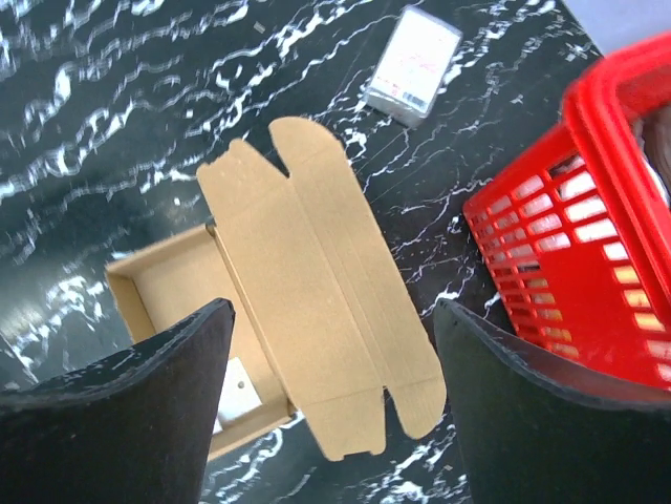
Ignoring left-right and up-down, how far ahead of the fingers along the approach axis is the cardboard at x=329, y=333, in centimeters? 7.7 cm
